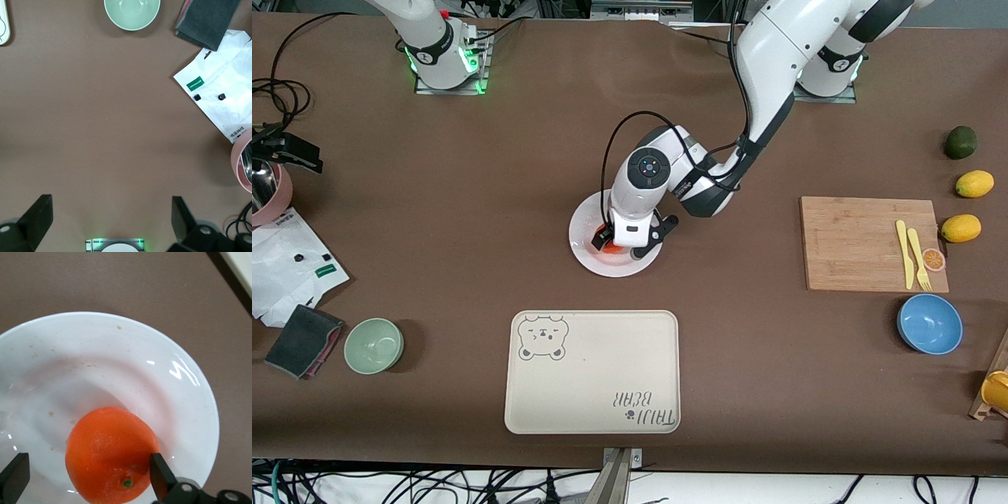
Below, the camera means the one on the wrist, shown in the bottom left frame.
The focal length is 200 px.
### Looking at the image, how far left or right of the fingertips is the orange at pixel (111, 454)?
0.016 m to the right.

